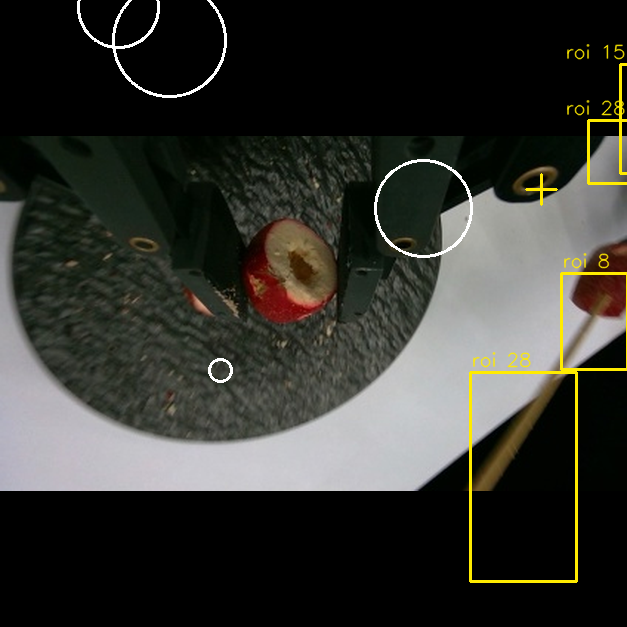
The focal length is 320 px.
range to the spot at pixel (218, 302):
0.087 m.
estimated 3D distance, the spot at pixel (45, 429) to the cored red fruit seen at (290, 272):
0.195 m.
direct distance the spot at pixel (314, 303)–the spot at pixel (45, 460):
0.219 m.
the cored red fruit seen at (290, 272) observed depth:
0.092 m.
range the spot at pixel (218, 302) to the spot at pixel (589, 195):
0.292 m.
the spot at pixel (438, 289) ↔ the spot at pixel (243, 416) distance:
0.166 m.
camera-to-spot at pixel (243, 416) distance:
0.214 m.
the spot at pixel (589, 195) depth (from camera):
0.241 m.
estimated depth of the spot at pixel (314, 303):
0.095 m.
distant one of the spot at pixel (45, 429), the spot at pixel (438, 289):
The spot at pixel (438, 289).
